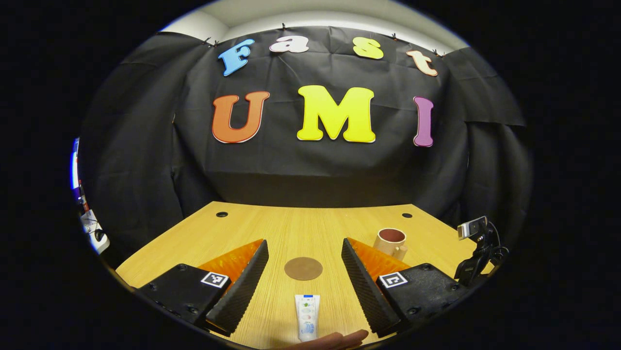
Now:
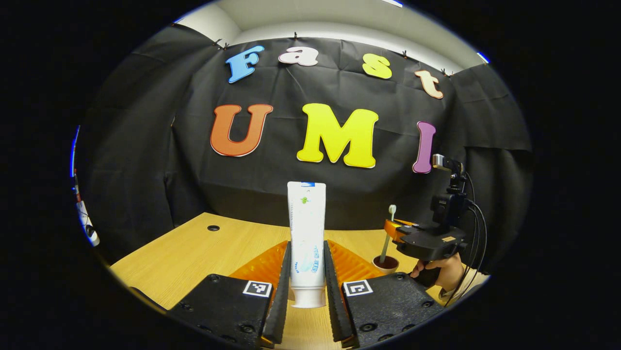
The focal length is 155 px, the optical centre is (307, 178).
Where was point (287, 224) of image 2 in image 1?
[293, 205]
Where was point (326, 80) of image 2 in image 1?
[318, 64]
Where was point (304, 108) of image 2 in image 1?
[300, 90]
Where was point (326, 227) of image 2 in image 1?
[332, 205]
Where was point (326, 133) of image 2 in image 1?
[323, 112]
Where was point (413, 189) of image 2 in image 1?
[416, 163]
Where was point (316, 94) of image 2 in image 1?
[310, 77]
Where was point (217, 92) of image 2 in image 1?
[213, 86]
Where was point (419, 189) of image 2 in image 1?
[422, 163]
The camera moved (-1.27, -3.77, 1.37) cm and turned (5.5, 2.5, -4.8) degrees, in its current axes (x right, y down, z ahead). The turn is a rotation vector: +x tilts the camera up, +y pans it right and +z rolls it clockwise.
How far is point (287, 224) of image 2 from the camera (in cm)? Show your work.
In image 1: (293, 205)
Lens distortion: too large to triangulate
Estimated depth ≈ 63.7 cm
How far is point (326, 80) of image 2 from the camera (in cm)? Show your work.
In image 1: (318, 64)
Lens distortion: too large to triangulate
Estimated depth ≈ 59.4 cm
